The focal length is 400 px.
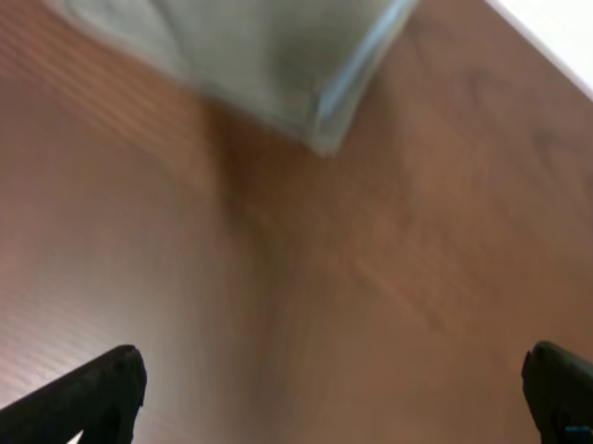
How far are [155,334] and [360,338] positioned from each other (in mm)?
169

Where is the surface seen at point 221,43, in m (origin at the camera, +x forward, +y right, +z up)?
(0.304, -0.055, 0.133)

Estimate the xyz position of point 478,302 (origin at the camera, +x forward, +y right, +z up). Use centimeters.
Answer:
(39.3, 18.6, -8.3)

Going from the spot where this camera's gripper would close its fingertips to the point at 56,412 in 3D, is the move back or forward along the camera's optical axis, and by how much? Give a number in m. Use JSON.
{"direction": "back", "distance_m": 0.025}

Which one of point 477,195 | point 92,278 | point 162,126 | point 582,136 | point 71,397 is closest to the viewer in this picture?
point 71,397

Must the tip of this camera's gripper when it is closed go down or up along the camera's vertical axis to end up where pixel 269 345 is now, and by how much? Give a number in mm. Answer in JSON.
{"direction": "down", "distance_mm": 68}

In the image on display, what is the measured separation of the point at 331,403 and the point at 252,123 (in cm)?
24.9

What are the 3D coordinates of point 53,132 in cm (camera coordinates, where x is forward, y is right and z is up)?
(30.4, -17.3, 6.4)

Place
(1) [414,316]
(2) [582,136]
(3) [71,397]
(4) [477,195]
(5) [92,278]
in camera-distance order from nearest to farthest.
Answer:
(3) [71,397], (5) [92,278], (1) [414,316], (4) [477,195], (2) [582,136]

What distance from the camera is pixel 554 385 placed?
78 millimetres

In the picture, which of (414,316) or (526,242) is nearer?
(414,316)

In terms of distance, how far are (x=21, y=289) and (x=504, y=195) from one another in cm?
43.5

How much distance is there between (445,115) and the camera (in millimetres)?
400

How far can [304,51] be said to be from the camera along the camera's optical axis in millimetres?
322

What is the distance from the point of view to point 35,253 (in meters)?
0.29

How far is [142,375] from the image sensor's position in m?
0.10

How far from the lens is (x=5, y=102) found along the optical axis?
29.8 cm

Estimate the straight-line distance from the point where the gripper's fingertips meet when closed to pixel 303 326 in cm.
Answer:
25.3

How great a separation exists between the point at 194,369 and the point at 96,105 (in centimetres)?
21.3

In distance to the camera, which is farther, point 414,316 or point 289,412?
point 414,316

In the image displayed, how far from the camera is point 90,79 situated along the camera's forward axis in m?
0.31

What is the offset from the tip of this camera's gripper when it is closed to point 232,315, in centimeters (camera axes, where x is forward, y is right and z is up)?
(23.2, -5.8, -4.1)

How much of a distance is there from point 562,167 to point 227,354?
16.50 inches

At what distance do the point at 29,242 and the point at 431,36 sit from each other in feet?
1.31

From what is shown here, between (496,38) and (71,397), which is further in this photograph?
(496,38)

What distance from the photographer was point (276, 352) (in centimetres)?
33.3

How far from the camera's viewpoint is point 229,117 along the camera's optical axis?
0.34m
